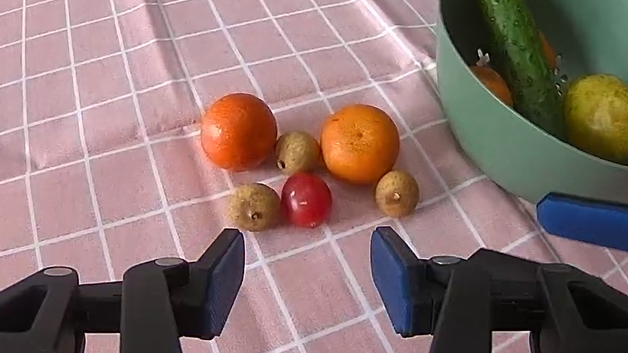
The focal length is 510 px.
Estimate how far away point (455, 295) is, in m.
0.086
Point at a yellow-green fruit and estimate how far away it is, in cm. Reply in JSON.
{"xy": [605, 118], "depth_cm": 27.0}
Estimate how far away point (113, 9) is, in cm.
38.3
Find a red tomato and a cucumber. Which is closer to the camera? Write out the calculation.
Red tomato: at (306, 200), depth ≈ 25.9 cm
Cucumber: at (516, 45), depth ≈ 29.6 cm
Compare the depths: 25.9 < 29.6
Closer to the camera: red tomato
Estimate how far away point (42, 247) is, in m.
0.245
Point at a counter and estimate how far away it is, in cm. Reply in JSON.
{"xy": [44, 45], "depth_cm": 35.0}
